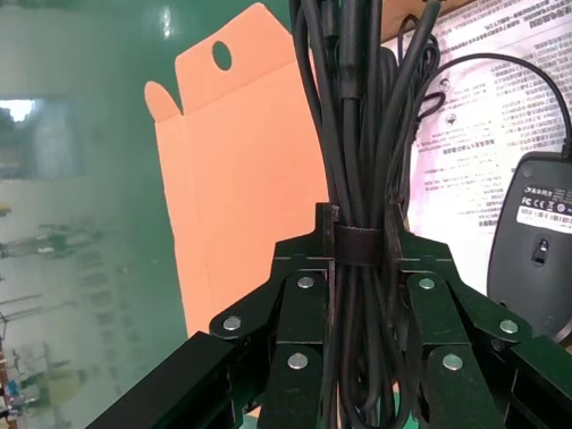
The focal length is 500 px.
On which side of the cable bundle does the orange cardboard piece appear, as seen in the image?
The orange cardboard piece appears to the left of the cable bundle.

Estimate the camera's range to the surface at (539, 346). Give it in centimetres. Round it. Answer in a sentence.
The z-distance from the camera to the surface at (539, 346) is 10 cm.

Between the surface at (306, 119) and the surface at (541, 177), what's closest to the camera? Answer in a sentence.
Between the surface at (306, 119) and the surface at (541, 177), the one more in the foreground is the surface at (541, 177).

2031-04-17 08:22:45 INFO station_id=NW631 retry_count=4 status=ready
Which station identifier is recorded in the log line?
The recorded station identifier is NW631.

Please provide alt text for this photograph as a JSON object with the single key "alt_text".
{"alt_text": "A robot gripper holds a bundle of black cables above a green surface, with an orange cardboard piece, printed paper and an upturned computer mouse nearby."}

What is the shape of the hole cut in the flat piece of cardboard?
The hole in the cardboard is rounded, resembling an oval.

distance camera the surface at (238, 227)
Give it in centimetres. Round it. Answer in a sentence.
Relative to the camera, the surface at (238, 227) sits at a depth of 43 cm.

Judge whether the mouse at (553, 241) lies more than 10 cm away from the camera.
Yep

